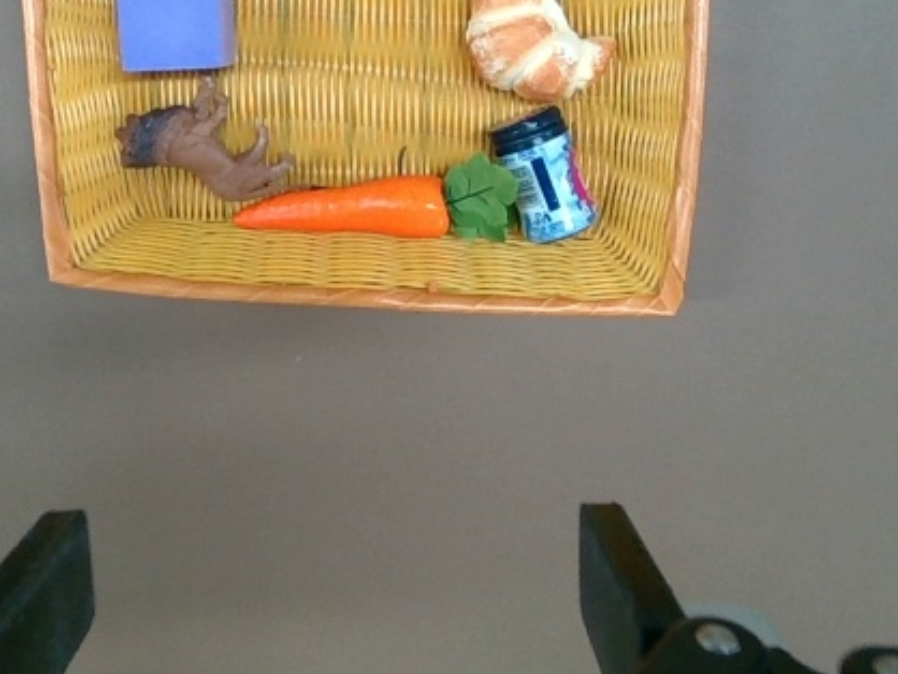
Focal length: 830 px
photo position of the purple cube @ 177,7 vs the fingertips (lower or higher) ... higher
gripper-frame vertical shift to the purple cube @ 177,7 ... 14.3 centimetres up
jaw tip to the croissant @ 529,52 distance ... 38.5 centimetres
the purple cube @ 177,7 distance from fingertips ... 38.4 centimetres
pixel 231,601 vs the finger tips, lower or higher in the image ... lower
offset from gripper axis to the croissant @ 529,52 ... 9.6 centimetres right and 11.8 centimetres up
